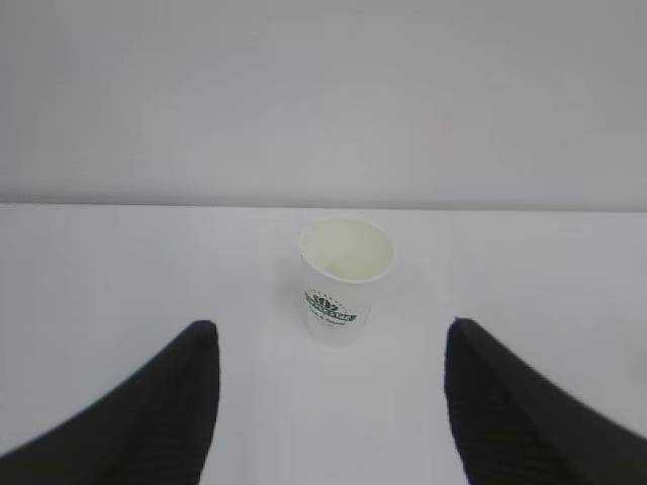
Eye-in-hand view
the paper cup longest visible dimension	12.9 centimetres.
